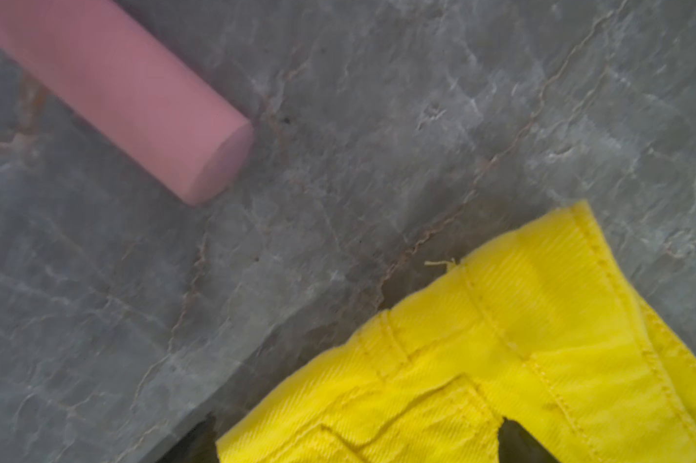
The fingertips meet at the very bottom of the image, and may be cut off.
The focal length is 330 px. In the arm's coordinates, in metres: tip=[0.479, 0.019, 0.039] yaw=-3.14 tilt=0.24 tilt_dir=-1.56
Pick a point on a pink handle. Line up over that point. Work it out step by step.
Pink handle: pixel (46, 15)
Going straight down, the gripper lands at: (352, 404)
Offset right in the picture ≈ -0.062 m
Offset up in the picture ≈ 0.099 m
Picture right, in the arm's axes = (cos(yaw), sin(yaw)) = (cos(-3.14), sin(-3.14)) = (-1.000, -0.002)
Picture up, in the arm's axes = (-sin(yaw), cos(yaw)) = (0.002, -1.000)
Move = offset right · picture right + offset up · picture up = -0.062 · (-1.000, -0.002) + 0.099 · (0.002, -1.000) = (0.062, -0.099) m
New position = tip + move = (0.479, 0.019) + (0.062, -0.099) = (0.541, -0.080) m
Distance to move = √(0.062² + (-0.099)²) = 0.117 m
Lined up already (within 0.02 m)? 0.117 ≥ 0.02, so no
